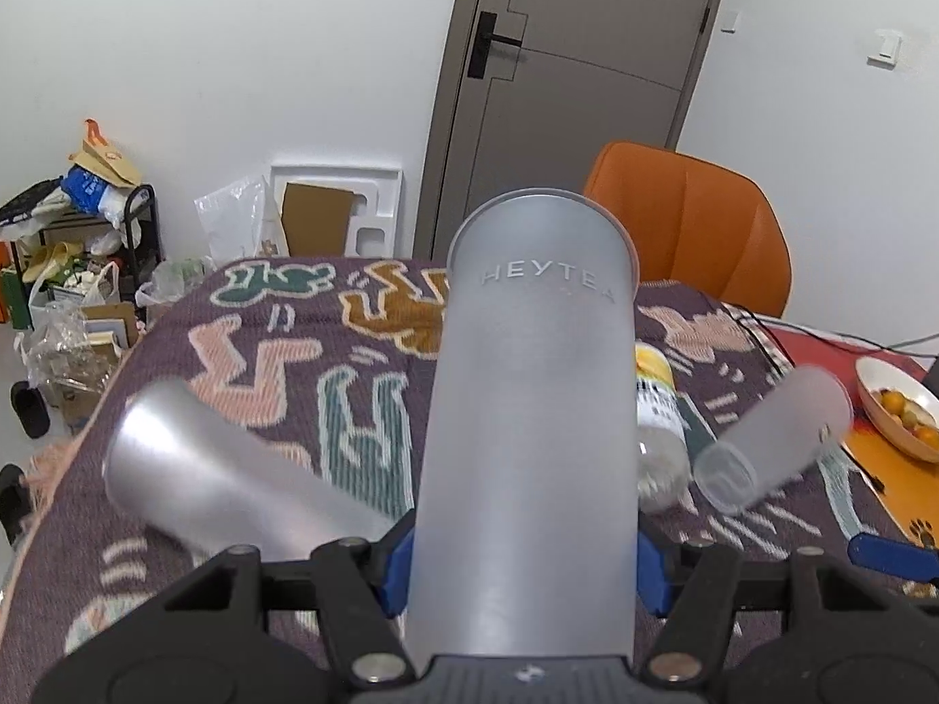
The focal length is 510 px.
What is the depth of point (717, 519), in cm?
34.2
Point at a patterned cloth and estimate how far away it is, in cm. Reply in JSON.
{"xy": [316, 355], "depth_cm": 38.8}
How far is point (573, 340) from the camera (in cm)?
13.9
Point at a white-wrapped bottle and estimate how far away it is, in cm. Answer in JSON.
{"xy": [663, 453], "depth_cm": 31.0}
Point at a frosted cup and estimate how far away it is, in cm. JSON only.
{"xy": [524, 548], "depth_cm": 10.5}
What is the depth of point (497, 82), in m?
1.400
